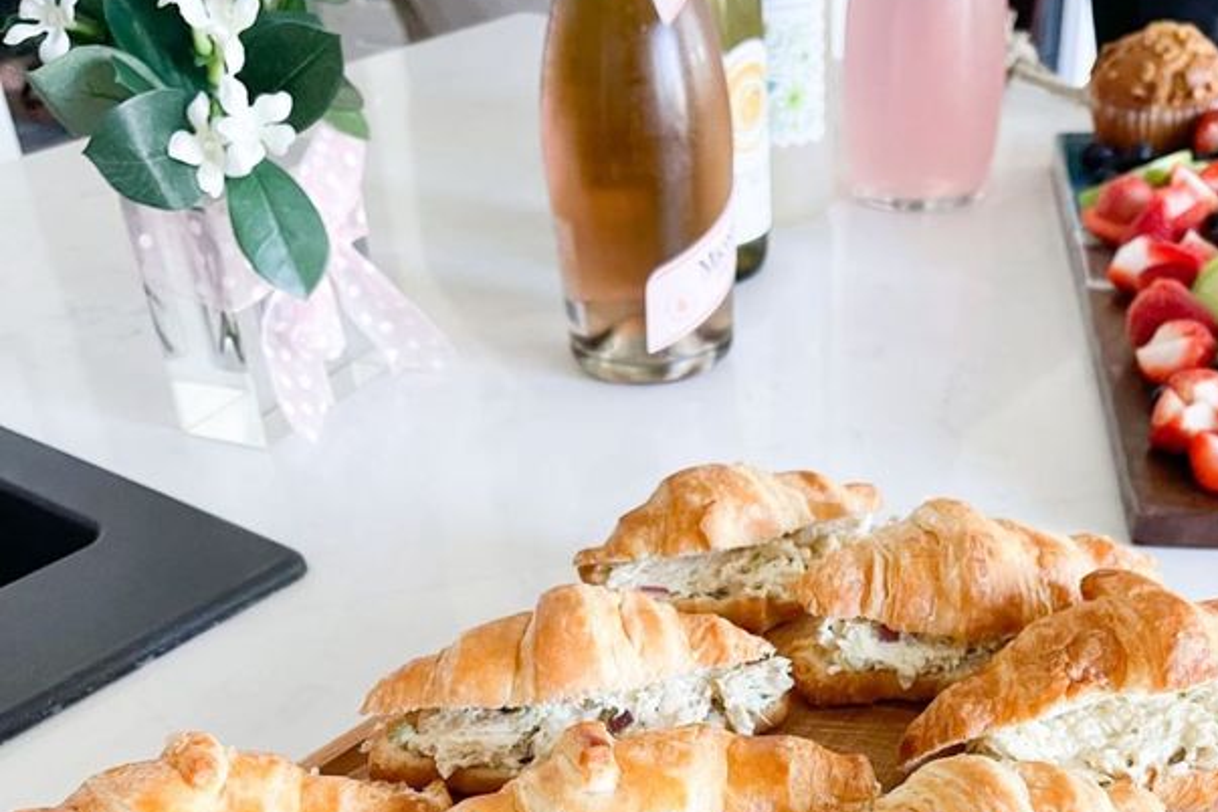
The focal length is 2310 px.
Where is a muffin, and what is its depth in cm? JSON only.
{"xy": [1156, 85], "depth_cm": 112.9}
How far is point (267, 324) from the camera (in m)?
0.902
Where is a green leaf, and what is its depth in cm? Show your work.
Location: (279, 229)
Opposite edges: (247, 172), (310, 291)
Apparent size = sqrt((310 - 247)^2 + (291 - 172)^2) = 135 px
Actual size: about 4.9 cm
Depth = focal length * actual size / apparent size = 2310 * 4.9 / 135 = 83.8 cm
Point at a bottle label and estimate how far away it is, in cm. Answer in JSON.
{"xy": [792, 3], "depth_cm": 101.9}
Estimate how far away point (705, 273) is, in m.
0.930
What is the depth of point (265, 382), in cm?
92.1
